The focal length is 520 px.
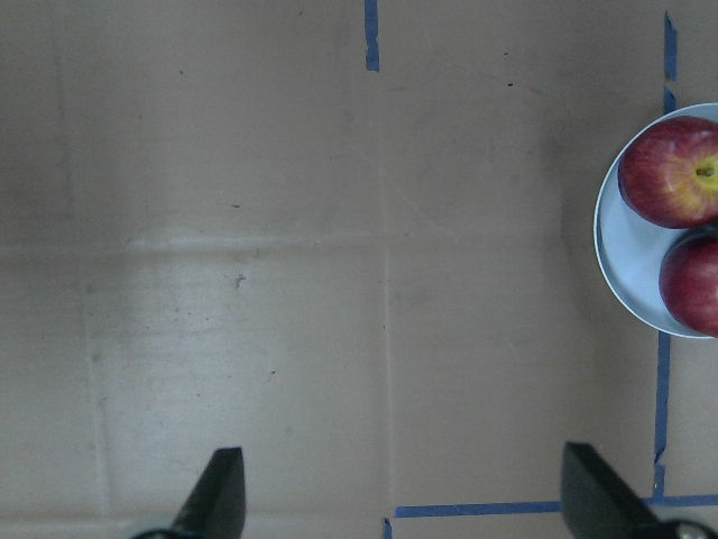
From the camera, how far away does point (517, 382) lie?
438mm

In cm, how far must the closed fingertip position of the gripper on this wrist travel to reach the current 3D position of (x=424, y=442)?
30.1

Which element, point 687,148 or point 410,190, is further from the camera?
point 410,190

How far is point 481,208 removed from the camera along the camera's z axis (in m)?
0.42

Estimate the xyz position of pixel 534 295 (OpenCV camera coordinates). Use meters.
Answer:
(0.140, 0.025, 0.431)

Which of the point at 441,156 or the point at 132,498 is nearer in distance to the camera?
the point at 441,156

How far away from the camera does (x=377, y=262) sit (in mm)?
428

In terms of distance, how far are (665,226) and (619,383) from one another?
141 millimetres

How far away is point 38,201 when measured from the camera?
421 millimetres

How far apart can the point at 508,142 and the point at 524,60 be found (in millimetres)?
65

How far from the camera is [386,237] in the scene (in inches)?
16.76

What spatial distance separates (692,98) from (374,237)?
0.28m

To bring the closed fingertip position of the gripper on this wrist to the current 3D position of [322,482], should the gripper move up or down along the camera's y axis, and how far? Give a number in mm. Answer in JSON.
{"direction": "down", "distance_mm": 127}

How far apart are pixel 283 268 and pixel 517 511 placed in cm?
29.2

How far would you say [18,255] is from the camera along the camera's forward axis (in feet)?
1.40

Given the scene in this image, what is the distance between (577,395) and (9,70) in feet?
1.76

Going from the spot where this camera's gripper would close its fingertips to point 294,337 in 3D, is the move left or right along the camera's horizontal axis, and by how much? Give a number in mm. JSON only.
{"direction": "left", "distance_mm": 71}

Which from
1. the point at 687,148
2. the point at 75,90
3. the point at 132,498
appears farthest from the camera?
the point at 132,498

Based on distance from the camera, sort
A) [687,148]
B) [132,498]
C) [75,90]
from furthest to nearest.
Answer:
[132,498] → [75,90] → [687,148]

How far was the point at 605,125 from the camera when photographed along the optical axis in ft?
1.37

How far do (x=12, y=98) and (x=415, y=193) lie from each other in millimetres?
332

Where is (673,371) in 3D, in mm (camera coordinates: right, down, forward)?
(261, 89, 438)

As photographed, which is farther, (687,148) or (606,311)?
(606,311)

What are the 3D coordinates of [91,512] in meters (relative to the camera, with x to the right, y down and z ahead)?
(-0.239, 0.215, 0.450)

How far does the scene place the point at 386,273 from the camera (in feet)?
1.41

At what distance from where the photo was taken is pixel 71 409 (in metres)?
0.44

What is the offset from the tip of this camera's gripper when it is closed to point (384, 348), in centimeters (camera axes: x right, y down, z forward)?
(0.5, 0.9, 27.6)
